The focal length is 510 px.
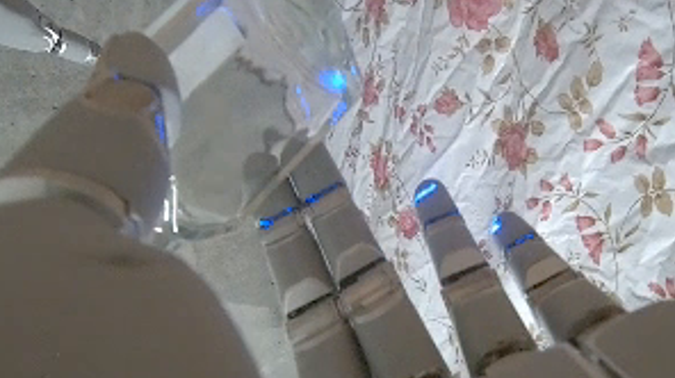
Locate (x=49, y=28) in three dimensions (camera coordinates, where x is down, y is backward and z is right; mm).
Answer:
(-118, -488, -234)

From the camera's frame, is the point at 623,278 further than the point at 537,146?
No

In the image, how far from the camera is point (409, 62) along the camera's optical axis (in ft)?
2.484

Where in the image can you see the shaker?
[236, 53]

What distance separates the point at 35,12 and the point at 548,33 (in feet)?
1.598

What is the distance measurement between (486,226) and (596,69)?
244 millimetres

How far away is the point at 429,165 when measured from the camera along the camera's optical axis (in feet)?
2.485

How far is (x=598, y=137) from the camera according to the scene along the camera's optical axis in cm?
52.5

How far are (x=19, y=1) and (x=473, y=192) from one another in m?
0.518

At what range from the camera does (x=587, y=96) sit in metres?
0.530

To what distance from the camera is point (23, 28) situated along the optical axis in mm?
478

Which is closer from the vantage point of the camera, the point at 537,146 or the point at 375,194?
the point at 537,146

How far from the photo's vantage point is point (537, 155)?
0.595 m

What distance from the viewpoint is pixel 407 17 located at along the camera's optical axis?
74.6 centimetres

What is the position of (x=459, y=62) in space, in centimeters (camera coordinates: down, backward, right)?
(-15.0, -68.1, 16.4)

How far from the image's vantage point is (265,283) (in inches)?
49.46

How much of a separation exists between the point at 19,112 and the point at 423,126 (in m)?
0.643
